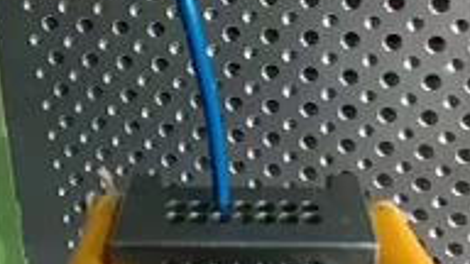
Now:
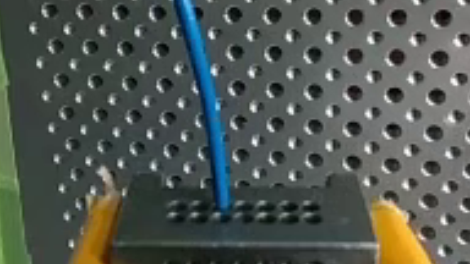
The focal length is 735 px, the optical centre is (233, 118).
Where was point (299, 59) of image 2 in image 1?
[296, 42]
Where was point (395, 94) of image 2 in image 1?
[391, 78]
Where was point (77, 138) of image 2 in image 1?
[71, 115]
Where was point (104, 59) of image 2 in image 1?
[98, 38]
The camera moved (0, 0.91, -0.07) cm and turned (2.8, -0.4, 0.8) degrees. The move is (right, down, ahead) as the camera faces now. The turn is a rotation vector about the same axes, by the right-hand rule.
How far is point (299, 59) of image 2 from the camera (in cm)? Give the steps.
Same point in image 1: (296, 42)
Lens distortion: small
Corrected for the turn = (296, 42) rotated by (-2.8, 0.4, -0.8) degrees = (300, 77)
Shift in y = 77 − 59 = 18 px
Pixels from centre = 77 − 118 = -41 px
Depth = (focal length × move down − pixels from centre × move ahead) / shift = (735 × 0.91 − (-41) × (-0.07)) / 18 = (668.85 − 2.87) / 18 = 665.98 / 18 = 37.0 cm
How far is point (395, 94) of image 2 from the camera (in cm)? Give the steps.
Same point in image 1: (391, 78)
Lens distortion: small
Corrected for the turn = (391, 78) rotated by (-2.8, 0.4, -0.8) degrees = (396, 112)
Shift in y = 112 − 94 = 18 px
Pixels from centre = 112 − 118 = -6 px
Depth = (focal length × move down − pixels from centre × move ahead) / shift = (735 × 0.91 − (-6) × (-0.07)) / 18 = (668.85 − 0.42) / 18 = 668.43 / 18 = 37.1 cm
